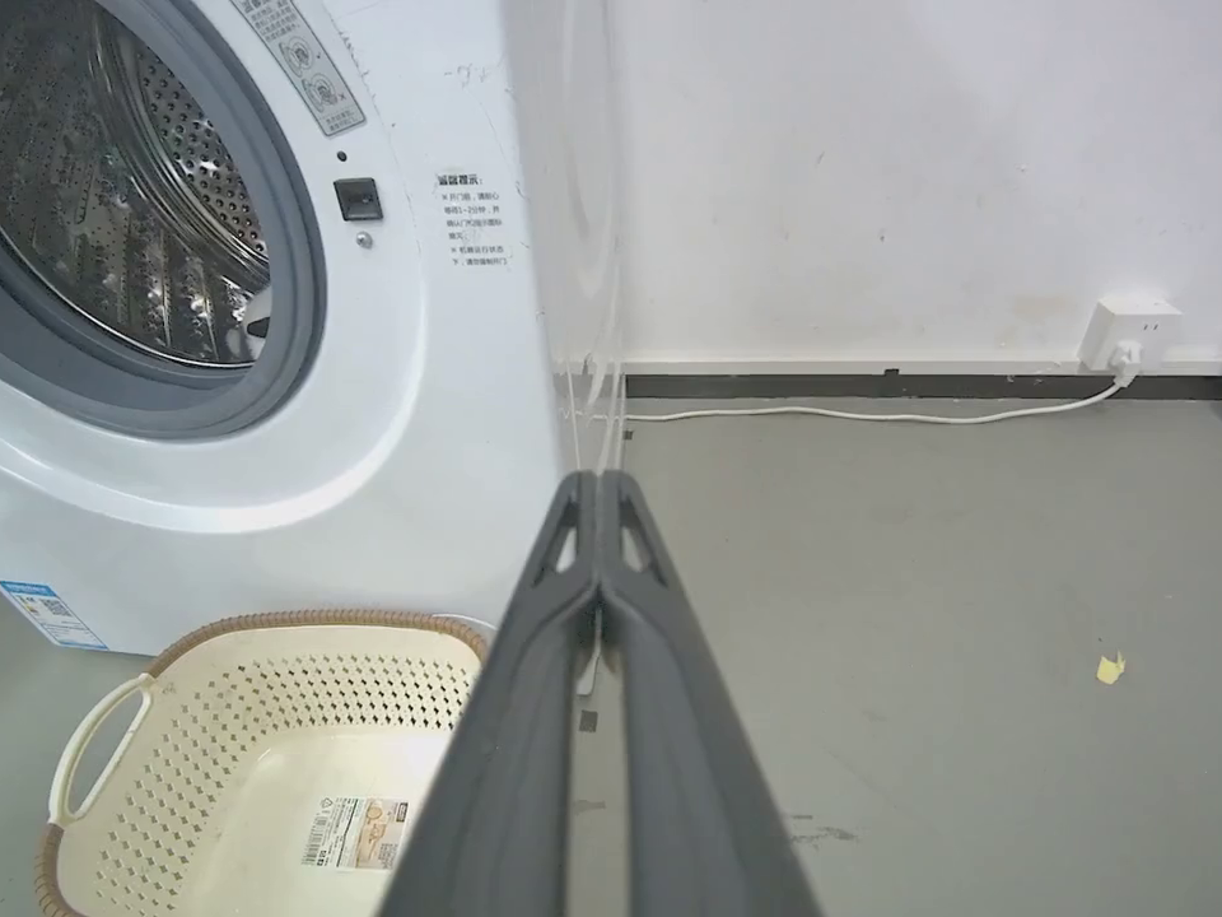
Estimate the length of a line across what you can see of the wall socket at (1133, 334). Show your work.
Physical size ≈ 11.4 cm
Edges: (1086, 332), (1177, 336)
Size in the image = √((1177 − 1086)² + (336 − 332)²) = 91 px
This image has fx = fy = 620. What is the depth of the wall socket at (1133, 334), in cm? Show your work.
Distance = focal length × physical size ÷ size in the image = 620 × 11.4 ÷ 91 = 77.7 cm
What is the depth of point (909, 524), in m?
0.748
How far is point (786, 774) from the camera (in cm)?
53.6
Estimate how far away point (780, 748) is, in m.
0.555
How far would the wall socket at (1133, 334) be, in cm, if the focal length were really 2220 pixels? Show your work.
Distance = focal length × physical size ÷ size in the image = 2220 × 11.4 ÷ 91 = 278.1 cm
